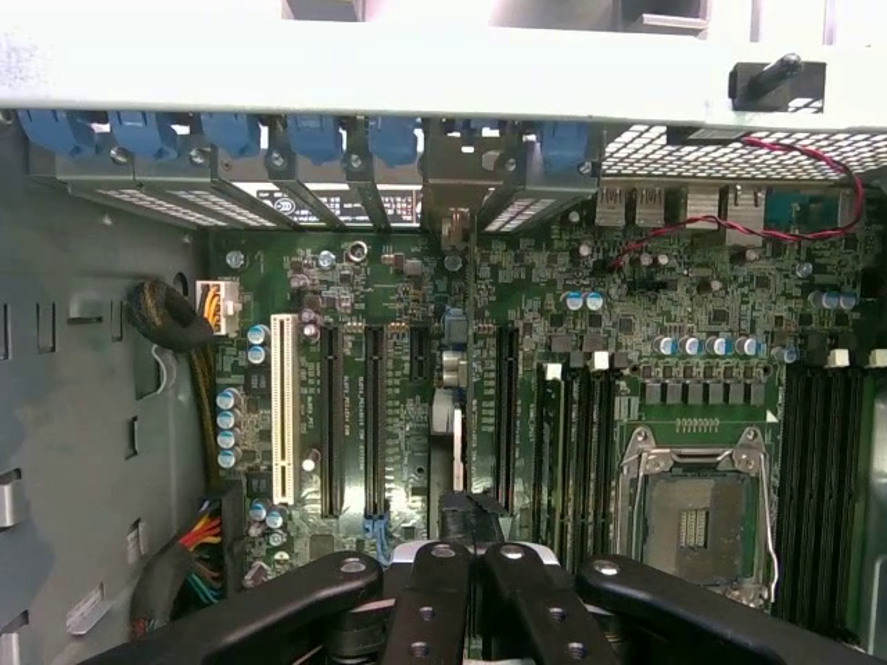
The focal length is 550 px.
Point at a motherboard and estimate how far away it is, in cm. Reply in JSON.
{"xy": [589, 387], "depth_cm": 25.9}
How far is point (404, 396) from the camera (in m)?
0.26
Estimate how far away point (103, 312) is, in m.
0.18
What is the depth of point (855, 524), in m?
0.27
